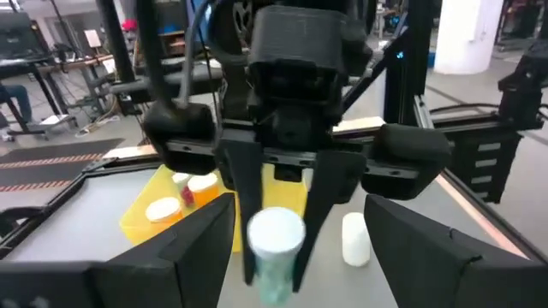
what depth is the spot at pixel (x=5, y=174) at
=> Approximately 2653 millimetres.
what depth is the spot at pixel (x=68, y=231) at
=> Approximately 465 millimetres.
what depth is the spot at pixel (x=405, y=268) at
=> Approximately 79 millimetres.
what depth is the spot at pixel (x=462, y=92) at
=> Approximately 3105 millimetres.
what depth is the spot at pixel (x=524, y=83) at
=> Approximately 545 millimetres.
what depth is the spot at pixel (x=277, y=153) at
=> Approximately 181 millimetres.
